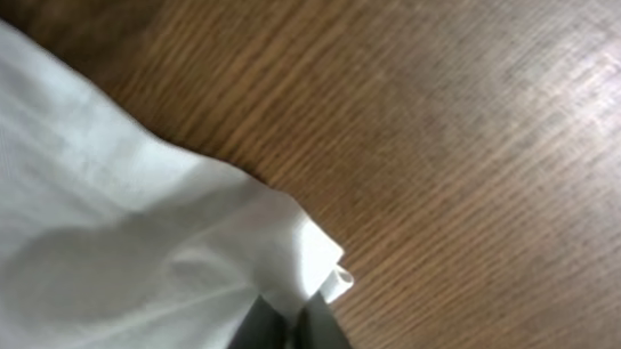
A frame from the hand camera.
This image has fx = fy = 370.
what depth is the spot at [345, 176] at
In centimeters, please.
8.4 centimeters

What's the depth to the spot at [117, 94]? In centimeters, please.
7.6 centimeters

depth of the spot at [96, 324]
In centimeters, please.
10.0 centimeters

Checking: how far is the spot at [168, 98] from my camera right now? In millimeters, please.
76 millimeters

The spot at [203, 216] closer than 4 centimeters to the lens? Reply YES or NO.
NO

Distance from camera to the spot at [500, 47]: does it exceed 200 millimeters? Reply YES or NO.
NO

